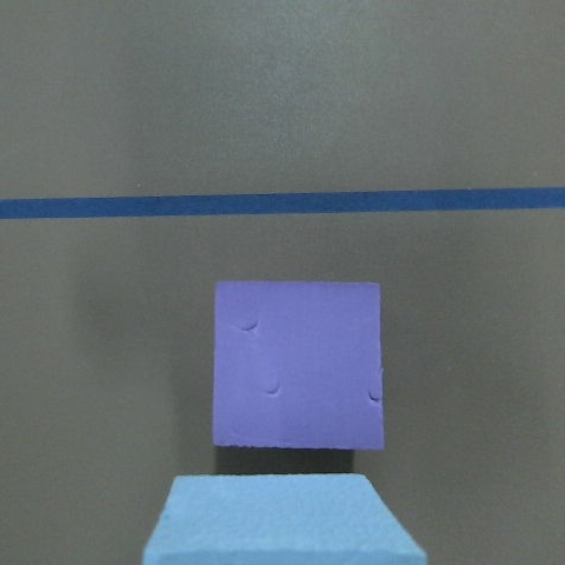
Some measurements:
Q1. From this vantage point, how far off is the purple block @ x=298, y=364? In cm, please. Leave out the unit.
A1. 20

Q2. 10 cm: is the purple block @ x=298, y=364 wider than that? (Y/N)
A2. N

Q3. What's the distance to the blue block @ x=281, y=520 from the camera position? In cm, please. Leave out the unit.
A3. 13

